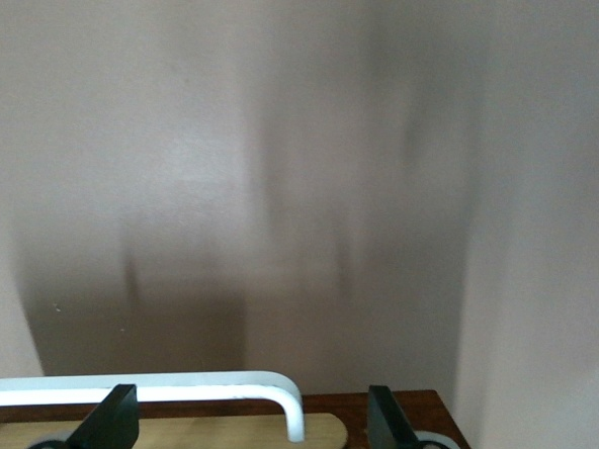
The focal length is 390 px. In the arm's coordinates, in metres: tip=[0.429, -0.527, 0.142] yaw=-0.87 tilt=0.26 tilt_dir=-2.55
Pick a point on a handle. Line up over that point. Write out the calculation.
Handle: at (194, 386)
Spot straight below the gripper: (269, 263)
Offset right in the picture: about -0.029 m
Offset up in the picture: about -0.010 m
Picture right, in the arm's axes = (cos(yaw), sin(yaw)) = (cos(-0.87), sin(-0.87)) = (0.645, -0.764)
Picture up, in the arm's axes = (-sin(yaw), cos(yaw)) = (0.764, 0.645)
Move = offset right * picture right + offset up * picture up = -0.029 * (0.645, -0.764) + (-0.010) * (0.764, 0.645) = (-0.026, 0.016) m
Goal = tip + move = (0.429, -0.527) + (-0.026, 0.016) = (0.403, -0.511) m
Length of the move = sqrt((-0.026)^2 + 0.016^2) = 0.031 m
Lined up before moving (within 0.02 m)? 0.031 >= 0.02, so no
